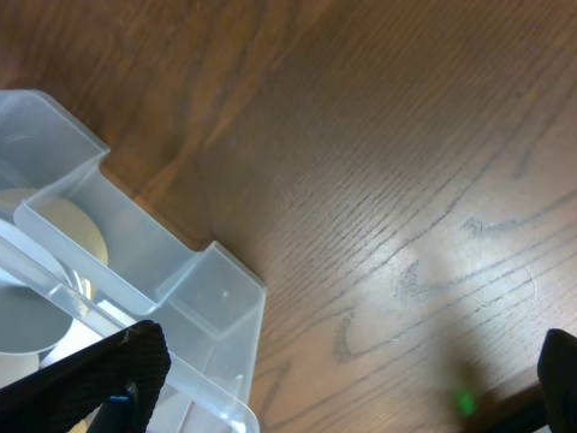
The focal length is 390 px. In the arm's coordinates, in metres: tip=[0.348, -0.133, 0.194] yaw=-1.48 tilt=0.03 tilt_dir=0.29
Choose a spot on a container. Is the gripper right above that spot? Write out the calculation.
Container: at (71, 242)
Where the gripper would land: (351, 152)
Offset right in the image ~ -0.154 m
Offset up in the image ~ -0.029 m
Image right, in the arm's axes = (cos(yaw), sin(yaw)) = (cos(-1.48), sin(-1.48)) = (0.091, -0.996)
Image up, in the arm's axes = (-sin(yaw), cos(yaw)) = (0.996, 0.091)
Move = offset right * image right + offset up * image up = -0.154 * (0.091, -0.996) + (-0.029) * (0.996, 0.091) = (-0.043, 0.151) m
Target = tip + move = (0.348, -0.133) + (-0.043, 0.151) = (0.305, 0.018) m
Distance to move = sqrt((-0.043)**2 + 0.151**2) = 0.157 m
Lined up (within 0.02 m)? 0.157 >= 0.02, so no
